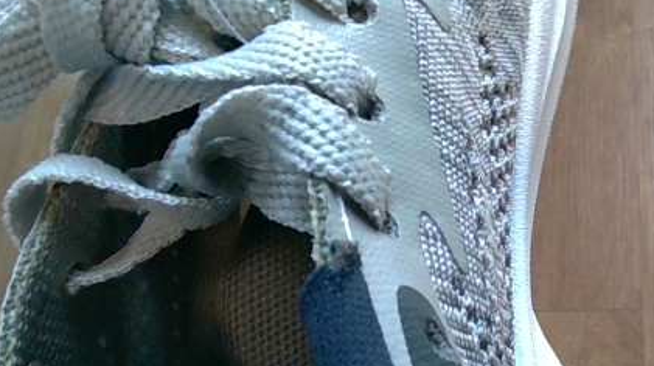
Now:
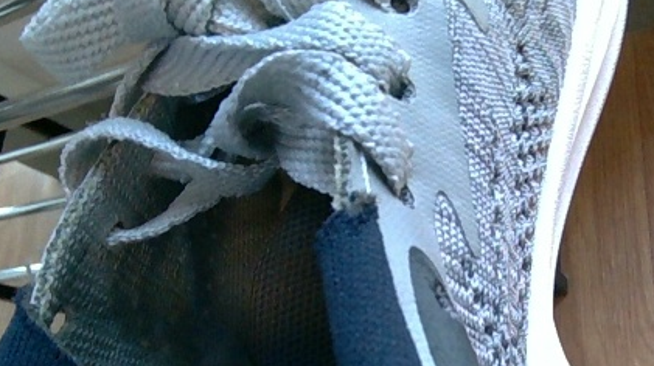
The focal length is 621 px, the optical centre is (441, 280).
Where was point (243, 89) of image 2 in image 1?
moved
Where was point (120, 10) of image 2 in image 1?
moved
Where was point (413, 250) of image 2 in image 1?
moved
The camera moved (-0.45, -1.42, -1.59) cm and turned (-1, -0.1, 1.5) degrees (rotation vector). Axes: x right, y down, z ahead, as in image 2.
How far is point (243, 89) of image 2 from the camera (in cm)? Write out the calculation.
Match in image 1: it moved, so can't triangulate
Depth by eye ≈ 7.4 cm
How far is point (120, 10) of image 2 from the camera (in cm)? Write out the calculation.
Match in image 1: it moved, so can't triangulate
Depth by eye ≈ 8.1 cm
